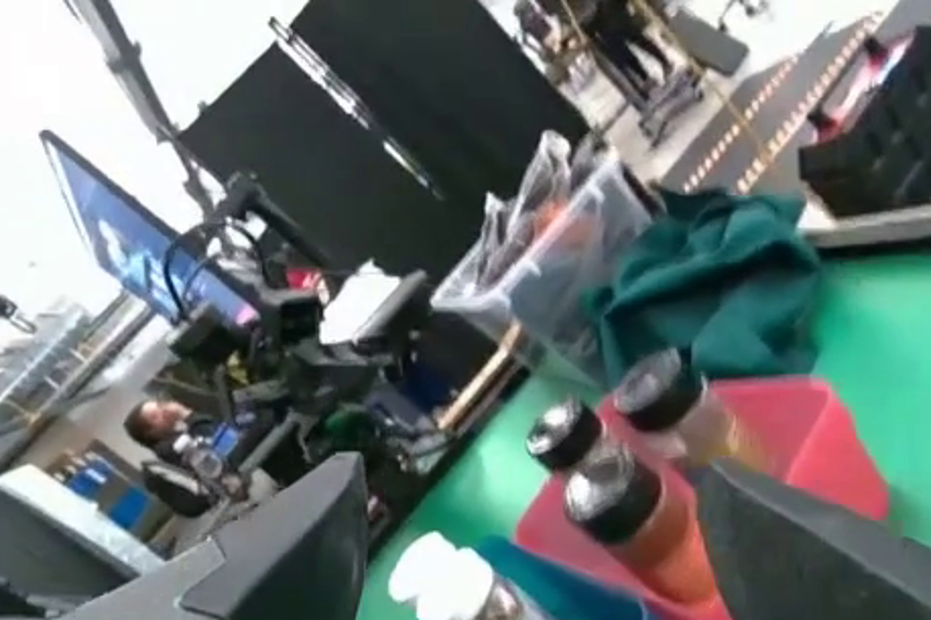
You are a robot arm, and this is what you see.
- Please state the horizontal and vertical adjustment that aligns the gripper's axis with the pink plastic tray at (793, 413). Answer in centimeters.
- 15.1 cm right / 8.1 cm down
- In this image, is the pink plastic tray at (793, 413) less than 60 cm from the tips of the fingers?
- yes
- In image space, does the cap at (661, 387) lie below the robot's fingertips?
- no
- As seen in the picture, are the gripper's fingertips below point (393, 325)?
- yes
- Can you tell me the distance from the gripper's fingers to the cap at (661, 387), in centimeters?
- ~24.3 cm
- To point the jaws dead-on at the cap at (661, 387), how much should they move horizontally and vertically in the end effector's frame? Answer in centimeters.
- 8.6 cm right / 7.1 cm down
